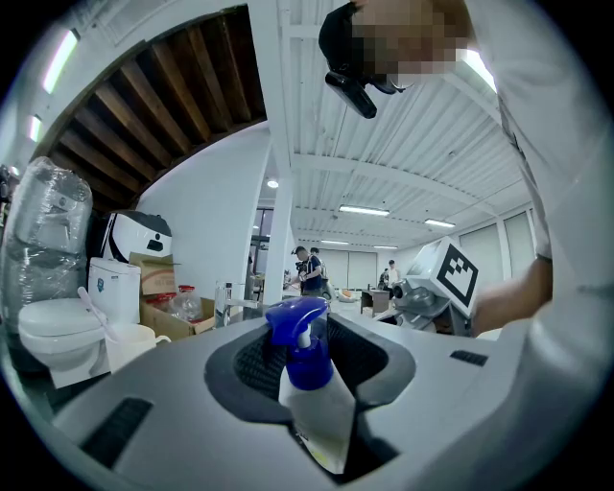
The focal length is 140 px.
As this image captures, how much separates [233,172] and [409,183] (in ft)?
8.754

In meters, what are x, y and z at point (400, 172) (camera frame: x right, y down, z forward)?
(1.621, -1.269, 2.108)

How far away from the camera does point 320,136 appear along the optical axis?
5.678 ft

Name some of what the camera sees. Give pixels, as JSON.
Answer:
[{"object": "white soap dispenser", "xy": [317, 402]}]

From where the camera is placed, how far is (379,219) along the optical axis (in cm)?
387.5

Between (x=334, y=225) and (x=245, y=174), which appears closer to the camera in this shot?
(x=245, y=174)

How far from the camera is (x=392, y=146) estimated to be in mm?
1691

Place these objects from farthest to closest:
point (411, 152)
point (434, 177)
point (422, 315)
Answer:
point (434, 177) → point (411, 152) → point (422, 315)

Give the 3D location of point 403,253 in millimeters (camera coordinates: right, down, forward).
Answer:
(3477, 317, 4675)

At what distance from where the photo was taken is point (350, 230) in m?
4.543

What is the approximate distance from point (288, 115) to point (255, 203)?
41.42 inches

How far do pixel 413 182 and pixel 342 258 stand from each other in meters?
3.241

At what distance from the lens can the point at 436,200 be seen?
2709 millimetres

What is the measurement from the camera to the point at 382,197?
3.034m

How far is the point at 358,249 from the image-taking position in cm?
485.2

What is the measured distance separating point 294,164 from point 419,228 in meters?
4.238

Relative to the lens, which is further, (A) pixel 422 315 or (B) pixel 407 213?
(B) pixel 407 213

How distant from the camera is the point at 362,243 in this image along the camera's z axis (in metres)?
4.457
